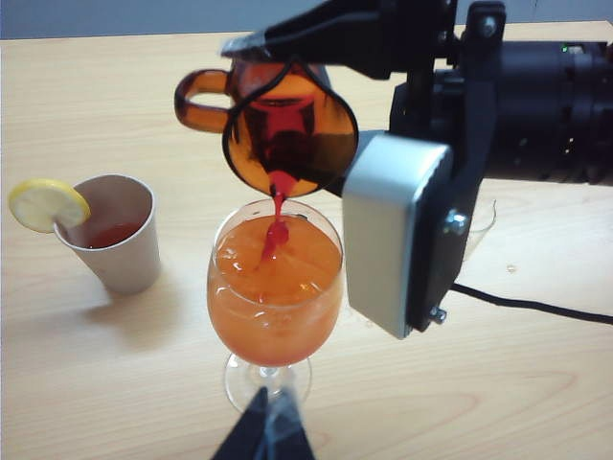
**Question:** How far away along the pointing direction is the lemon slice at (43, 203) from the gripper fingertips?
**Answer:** 228 millimeters

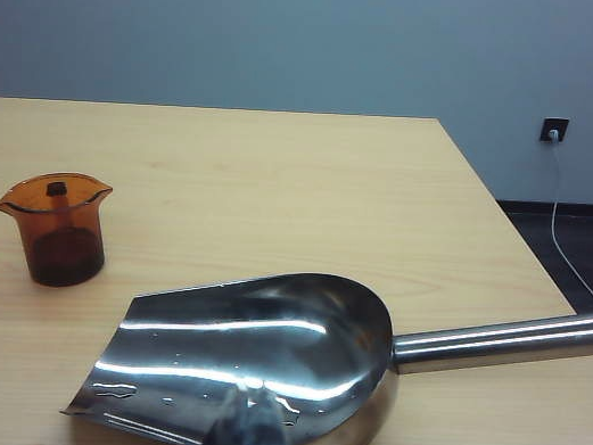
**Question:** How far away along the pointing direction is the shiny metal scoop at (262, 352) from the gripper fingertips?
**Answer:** 142 millimeters

